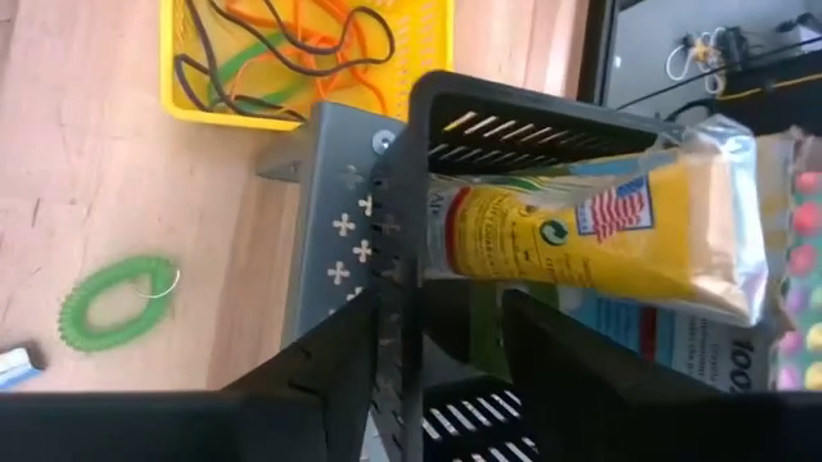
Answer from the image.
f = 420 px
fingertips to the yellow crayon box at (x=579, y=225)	3.9 cm
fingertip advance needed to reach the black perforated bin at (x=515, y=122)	3.2 cm
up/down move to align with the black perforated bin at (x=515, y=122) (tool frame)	4.3 cm up
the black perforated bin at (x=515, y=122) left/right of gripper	right
